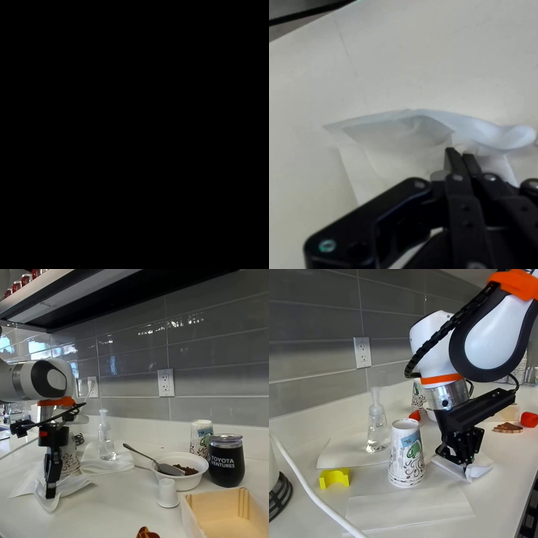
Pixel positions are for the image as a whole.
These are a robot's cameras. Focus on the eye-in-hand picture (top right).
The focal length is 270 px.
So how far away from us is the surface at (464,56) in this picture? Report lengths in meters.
0.166
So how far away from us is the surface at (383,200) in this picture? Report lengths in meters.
0.109
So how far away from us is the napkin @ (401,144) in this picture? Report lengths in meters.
0.176
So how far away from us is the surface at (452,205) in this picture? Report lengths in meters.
0.098
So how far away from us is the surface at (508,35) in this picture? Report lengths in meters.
0.159
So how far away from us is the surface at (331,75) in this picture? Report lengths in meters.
0.187
